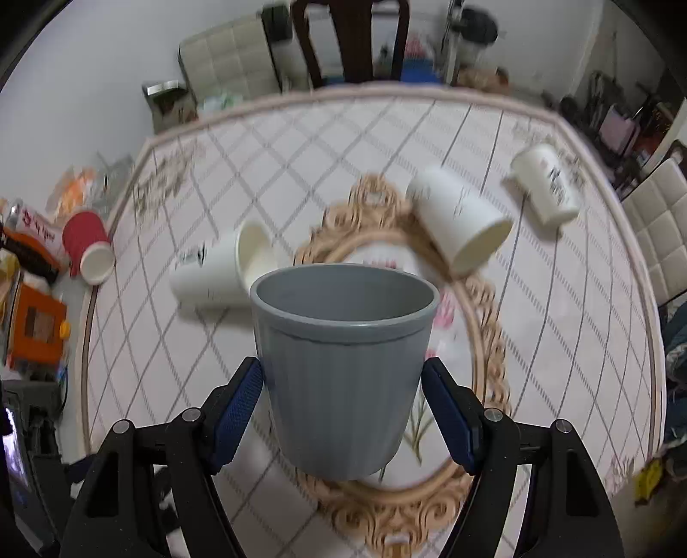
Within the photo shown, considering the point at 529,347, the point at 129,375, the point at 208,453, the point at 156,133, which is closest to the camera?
the point at 208,453

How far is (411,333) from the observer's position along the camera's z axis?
0.085 meters

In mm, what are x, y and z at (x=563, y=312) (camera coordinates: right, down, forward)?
(237, 22, 208)

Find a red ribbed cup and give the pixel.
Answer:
[87, 247]

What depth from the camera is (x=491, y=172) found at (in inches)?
10.84

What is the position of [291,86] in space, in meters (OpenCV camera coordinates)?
(-0.390, -1.611, 1.598)

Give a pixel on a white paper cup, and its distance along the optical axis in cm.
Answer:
(219, 270), 18.6 cm

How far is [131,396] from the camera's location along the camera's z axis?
21.5 cm

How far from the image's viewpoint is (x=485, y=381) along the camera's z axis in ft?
0.646

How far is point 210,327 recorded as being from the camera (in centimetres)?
23.6

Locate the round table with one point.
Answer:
(579,343)

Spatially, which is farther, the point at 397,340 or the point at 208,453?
the point at 397,340

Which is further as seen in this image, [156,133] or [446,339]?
[156,133]

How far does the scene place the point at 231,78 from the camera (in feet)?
2.564

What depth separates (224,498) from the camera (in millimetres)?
175

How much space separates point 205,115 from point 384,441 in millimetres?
1091

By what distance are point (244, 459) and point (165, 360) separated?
0.131 metres

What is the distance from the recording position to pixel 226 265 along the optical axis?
183mm

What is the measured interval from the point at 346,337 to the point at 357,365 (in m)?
0.011

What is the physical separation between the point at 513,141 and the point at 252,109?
437mm
